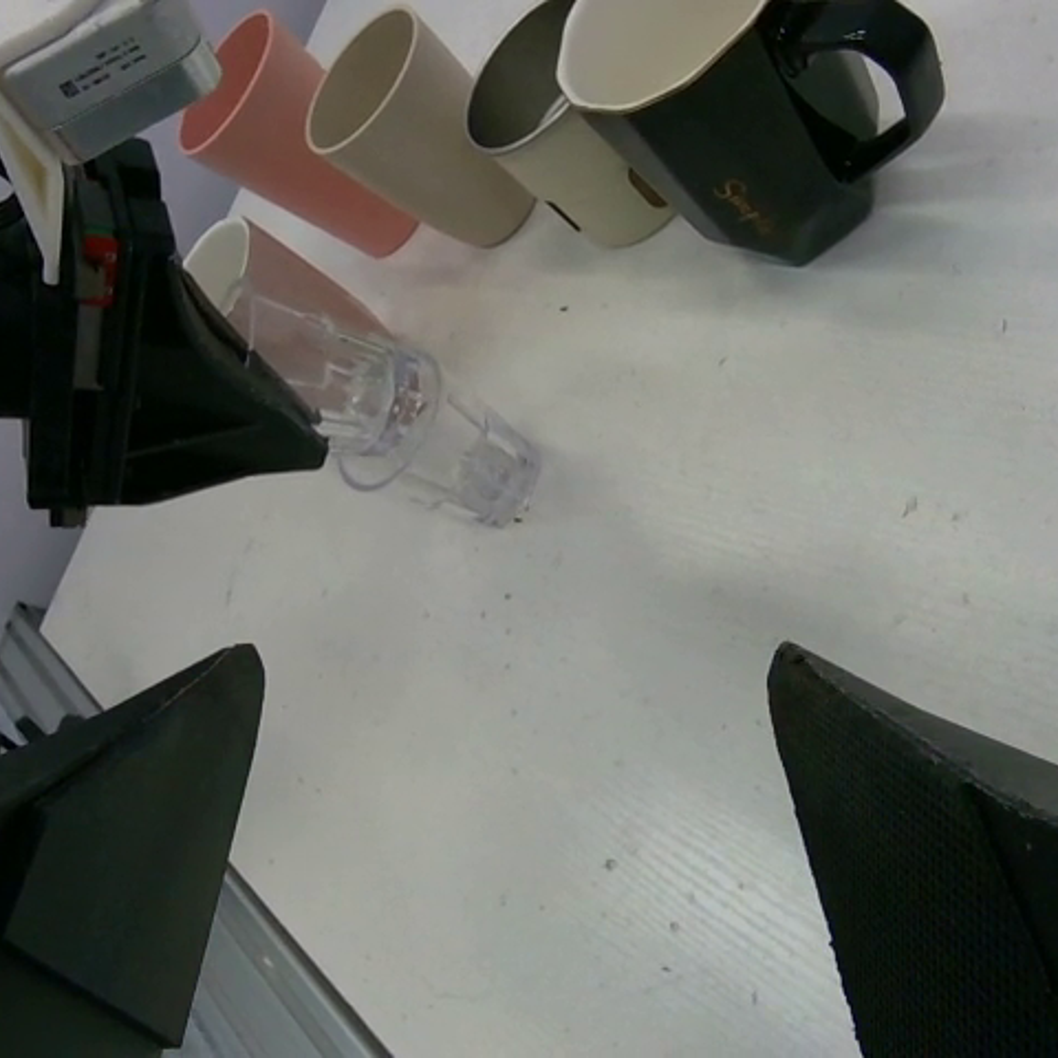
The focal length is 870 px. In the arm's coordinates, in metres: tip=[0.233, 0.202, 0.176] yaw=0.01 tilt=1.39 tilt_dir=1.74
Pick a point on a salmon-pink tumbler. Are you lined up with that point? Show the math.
Salmon-pink tumbler: at (243, 131)
Where the gripper would land if lowered vertically: (864, 784)
Offset right in the image ≈ -0.210 m
Offset up in the image ≈ 0.331 m
Image right, in the arm's axes = (cos(yaw), sin(yaw)) = (cos(0.01), sin(0.01)) = (1.000, 0.010)
Image up, in the arm's axes = (-sin(yaw), cos(yaw)) = (-0.010, 1.000)
Move = offset right × image right + offset up × image up = -0.210 × (1.000, 0.010) + 0.331 × (-0.010, 1.000) = (-0.213, 0.329) m
Goal = tip + move = (0.233, 0.202) + (-0.213, 0.329) = (0.020, 0.531) m
Length of the move = √((-0.213)² + 0.329²) = 0.392 m
Lined up (within 0.02 m)? 0.392 ≥ 0.02, so no
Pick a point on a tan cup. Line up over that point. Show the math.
Tan cup: at (391, 100)
Where the gripper would land if lowered vertically: (864, 784)
Offset right in the image ≈ -0.114 m
Offset up in the image ≈ 0.290 m
Image right, in the arm's axes = (cos(yaw), sin(yaw)) = (cos(0.01), sin(0.01)) = (1.000, 0.010)
Image up, in the arm's axes = (-sin(yaw), cos(yaw)) = (-0.010, 1.000)
Move = offset right × image right + offset up × image up = -0.114 × (1.000, 0.010) + 0.290 × (-0.010, 1.000) = (-0.117, 0.289) m
Goal = tip + move = (0.233, 0.202) + (-0.117, 0.289) = (0.116, 0.491) m
Length of the move = √((-0.117)² + 0.289²) = 0.312 m
Lined up to begin with (within 0.02 m)? 0.312 ≥ 0.02, so no
